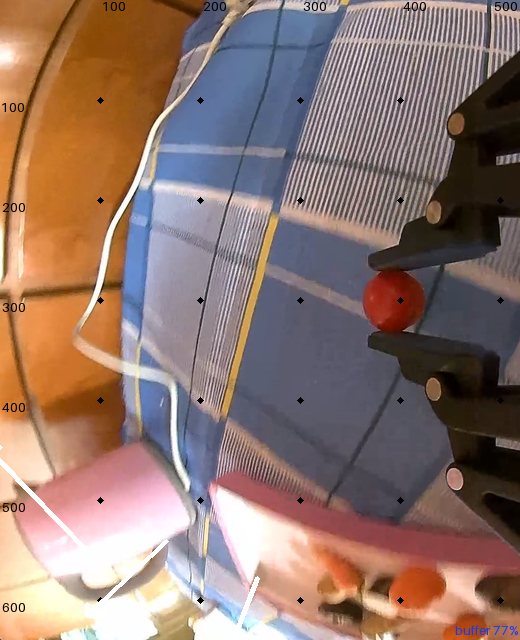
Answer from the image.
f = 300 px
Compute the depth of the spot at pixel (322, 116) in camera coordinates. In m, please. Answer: 0.147
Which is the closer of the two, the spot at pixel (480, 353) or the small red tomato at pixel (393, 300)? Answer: spot at pixel (480, 353)
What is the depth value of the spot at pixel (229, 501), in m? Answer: 0.230
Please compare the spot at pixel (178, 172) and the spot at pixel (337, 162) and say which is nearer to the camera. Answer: spot at pixel (337, 162)
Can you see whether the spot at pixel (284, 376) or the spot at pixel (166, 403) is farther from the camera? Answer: spot at pixel (166, 403)
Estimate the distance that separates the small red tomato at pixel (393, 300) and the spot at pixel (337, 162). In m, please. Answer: 0.096
